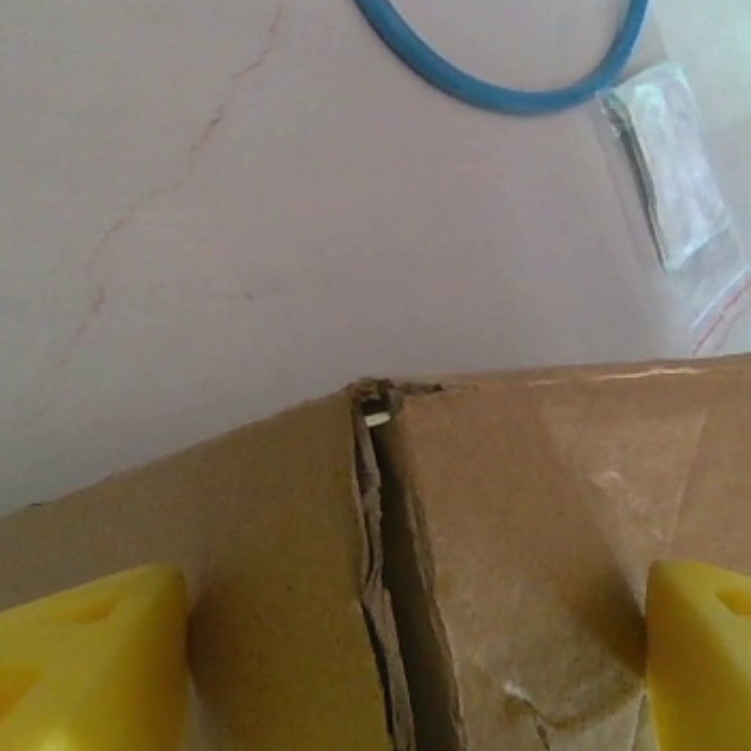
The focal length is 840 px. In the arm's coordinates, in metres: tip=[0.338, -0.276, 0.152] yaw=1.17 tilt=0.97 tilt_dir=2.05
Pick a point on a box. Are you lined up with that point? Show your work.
Box: at (412, 557)
Going straight down, the gripper lands at: (416, 607)
Error right in the image ≈ -0.013 m
Error up in the image ≈ 0.007 m
Image right, in the arm's axes = (cos(yaw), sin(yaw)) = (cos(1.17), sin(1.17)) = (0.390, 0.921)
Image up, in the arm's axes = (-sin(yaw), cos(yaw)) = (-0.921, 0.390)
Move = error right · image right + error up · image up = -0.013 · (0.390, 0.921) + 0.007 · (-0.921, 0.390) = (-0.012, -0.009) m
Target = tip + move = (0.338, -0.276) + (-0.012, -0.009) = (0.326, -0.285) m
Length of the move = √((-0.012)² + (-0.009)²) = 0.015 m
Lined up (within 0.02 m)? 0.015 < 0.02, so yes
